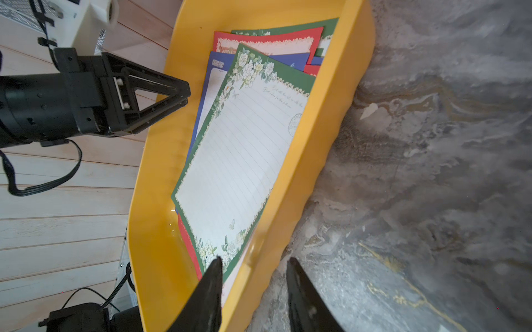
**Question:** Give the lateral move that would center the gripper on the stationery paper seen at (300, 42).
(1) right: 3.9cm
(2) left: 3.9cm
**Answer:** (1) right: 3.9cm

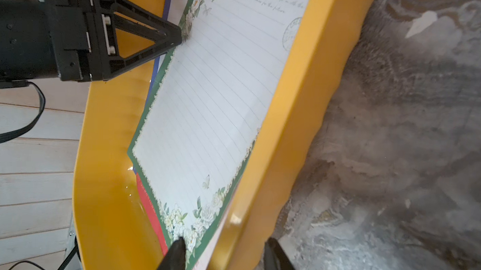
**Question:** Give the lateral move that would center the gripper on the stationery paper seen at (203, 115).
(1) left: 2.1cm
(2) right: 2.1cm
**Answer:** (1) left: 2.1cm

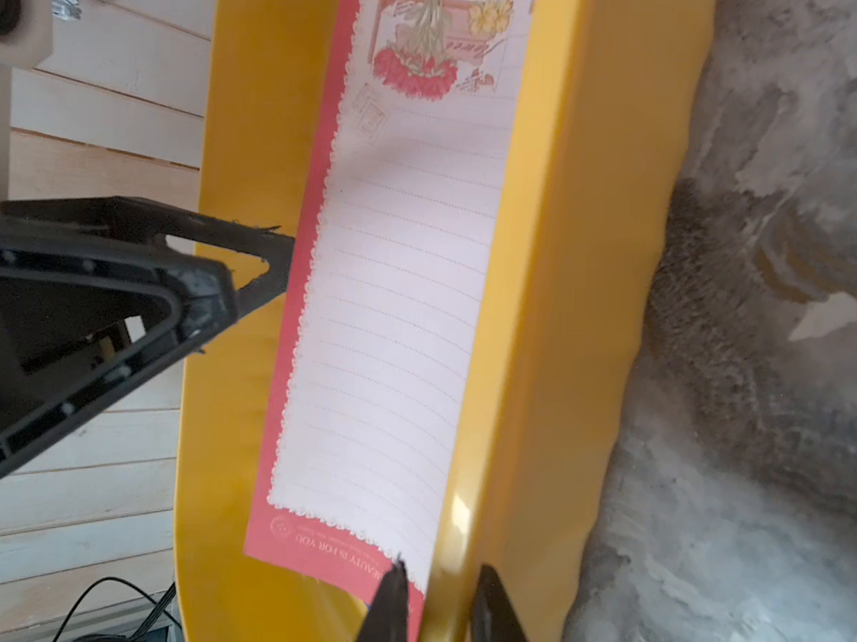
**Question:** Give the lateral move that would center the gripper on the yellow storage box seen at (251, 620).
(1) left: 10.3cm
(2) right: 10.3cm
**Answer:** (1) left: 10.3cm

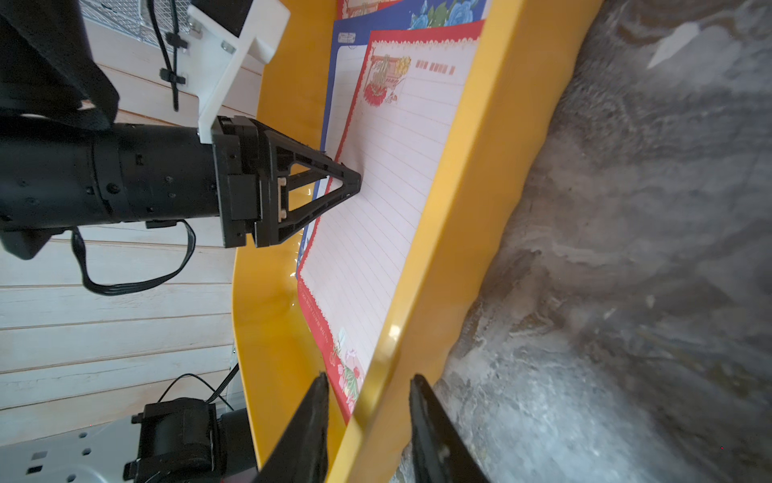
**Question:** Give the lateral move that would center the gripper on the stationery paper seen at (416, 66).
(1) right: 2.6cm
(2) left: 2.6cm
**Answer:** (1) right: 2.6cm

